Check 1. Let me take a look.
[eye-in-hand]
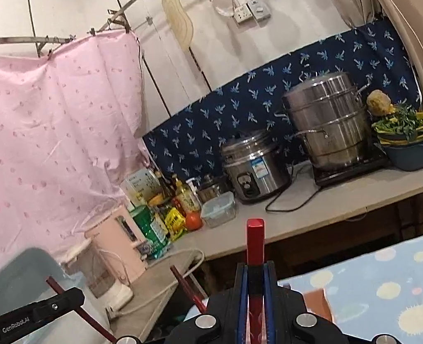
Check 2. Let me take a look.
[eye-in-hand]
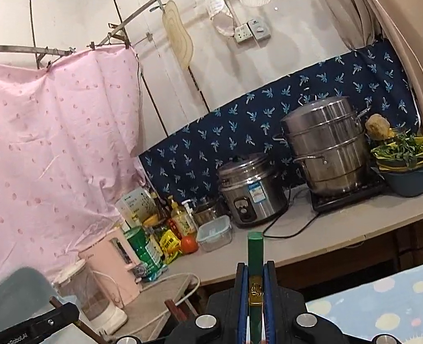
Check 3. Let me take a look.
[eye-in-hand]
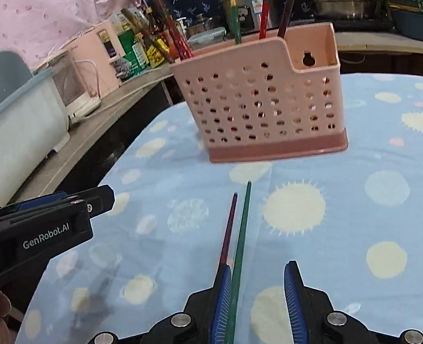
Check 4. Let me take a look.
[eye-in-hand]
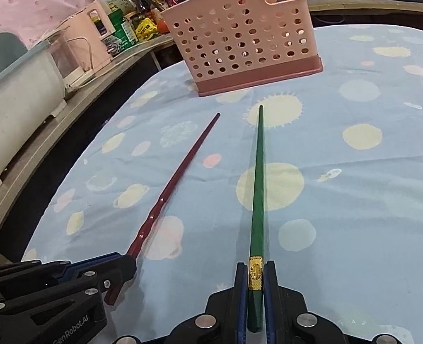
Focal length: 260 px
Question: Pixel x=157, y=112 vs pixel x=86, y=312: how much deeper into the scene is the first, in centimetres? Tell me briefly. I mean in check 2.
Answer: Depth difference is 76.6 centimeters.

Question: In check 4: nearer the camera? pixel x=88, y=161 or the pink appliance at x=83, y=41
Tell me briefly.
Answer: Pixel x=88, y=161 is closer.

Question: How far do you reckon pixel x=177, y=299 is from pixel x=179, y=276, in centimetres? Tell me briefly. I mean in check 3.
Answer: About 2.5 centimeters apart.

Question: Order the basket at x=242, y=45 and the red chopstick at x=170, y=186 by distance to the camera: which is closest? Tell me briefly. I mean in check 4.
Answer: It looks like the red chopstick is nearer.

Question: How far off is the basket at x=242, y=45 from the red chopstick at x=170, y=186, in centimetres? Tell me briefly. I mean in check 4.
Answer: approx 20.6 centimeters

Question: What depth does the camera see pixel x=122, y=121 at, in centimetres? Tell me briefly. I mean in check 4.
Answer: That's 45.2 centimeters.

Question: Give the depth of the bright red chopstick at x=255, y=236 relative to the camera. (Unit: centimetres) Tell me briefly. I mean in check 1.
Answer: 10.1 centimeters.

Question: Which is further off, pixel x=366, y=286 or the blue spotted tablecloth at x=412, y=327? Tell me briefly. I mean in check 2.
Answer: Looks like pixel x=366, y=286.

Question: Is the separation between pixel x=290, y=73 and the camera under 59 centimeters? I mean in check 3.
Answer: yes

